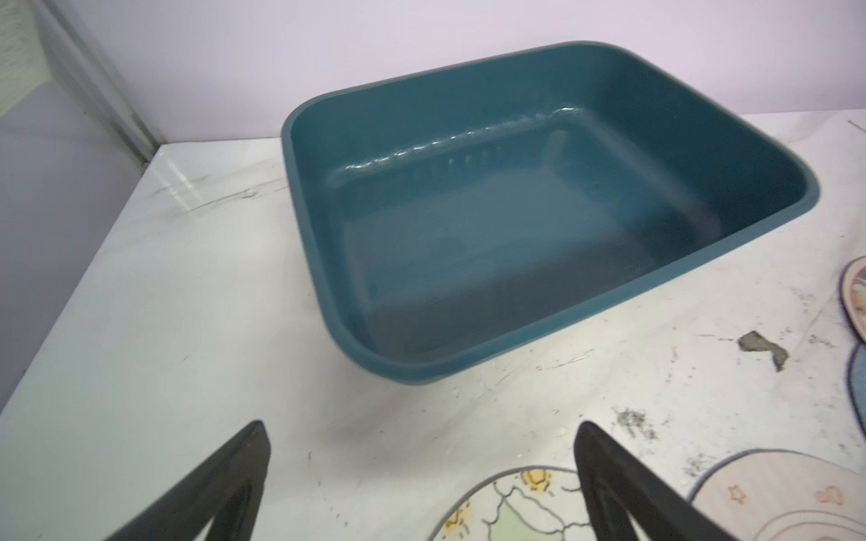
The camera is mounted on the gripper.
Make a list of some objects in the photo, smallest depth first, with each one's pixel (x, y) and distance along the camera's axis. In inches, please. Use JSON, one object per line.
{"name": "round patterned coaster", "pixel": [531, 503], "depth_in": 6.6}
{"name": "teal plastic bin", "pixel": [451, 220], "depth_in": 10.6}

